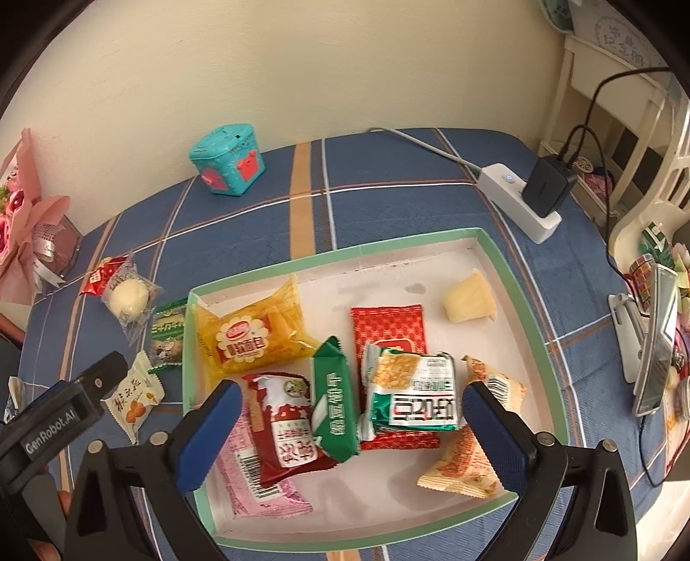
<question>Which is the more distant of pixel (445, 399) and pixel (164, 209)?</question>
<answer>Farther: pixel (164, 209)</answer>
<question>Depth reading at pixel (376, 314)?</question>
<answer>Somewhere near 22.2 centimeters.</answer>
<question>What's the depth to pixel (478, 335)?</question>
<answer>That's 21.0 centimeters.</answer>
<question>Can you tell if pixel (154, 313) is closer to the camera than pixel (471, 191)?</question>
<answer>Yes.</answer>
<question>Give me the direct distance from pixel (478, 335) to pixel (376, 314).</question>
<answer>Around 9.2 centimeters, point to point.</answer>
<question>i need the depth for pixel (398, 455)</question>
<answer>Roughly 17.4 centimeters from the viewpoint.</answer>
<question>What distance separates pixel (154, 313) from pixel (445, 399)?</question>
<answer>31.3 centimeters</answer>
